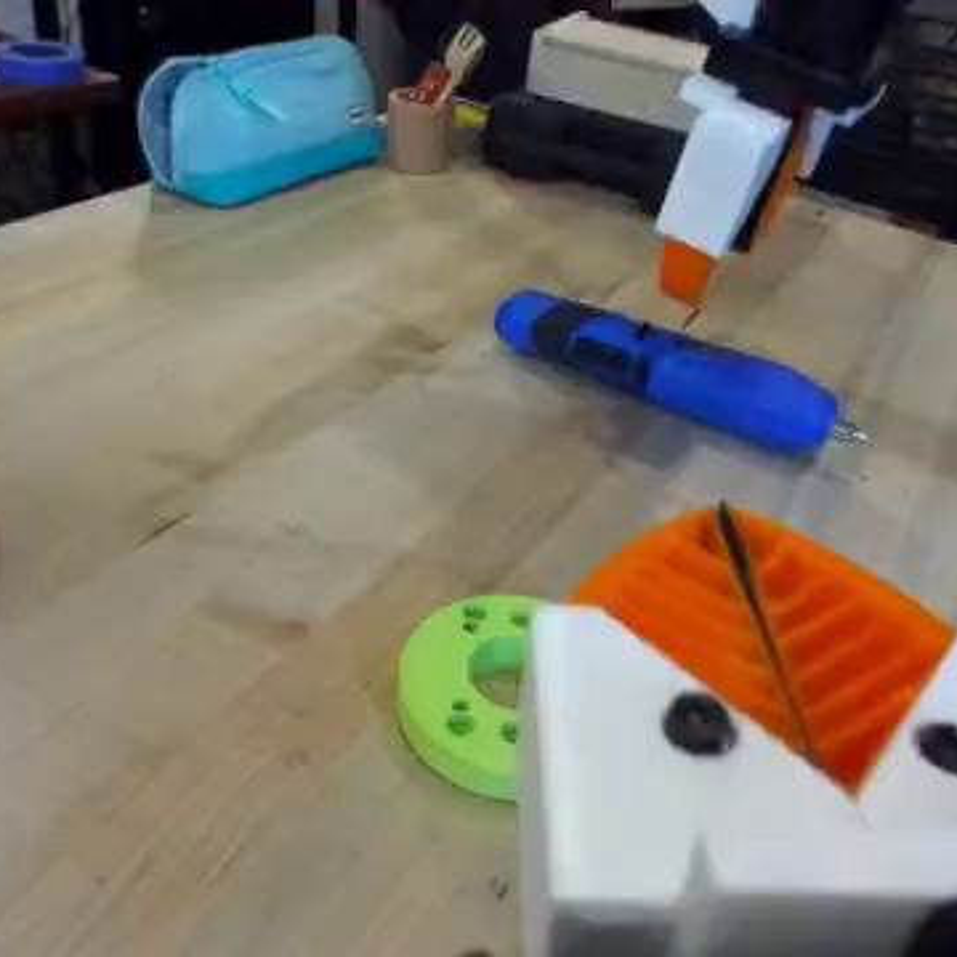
Q: narrower than 60 millimetres, the screwdriver at (703, 381)?
A: yes
Q: In the real world, how long is the screwdriver at (703, 381), in millimeters?
A: 227 millimetres
Q: Camera distance of the screwdriver at (703, 381), in millimeters?
A: 544 millimetres
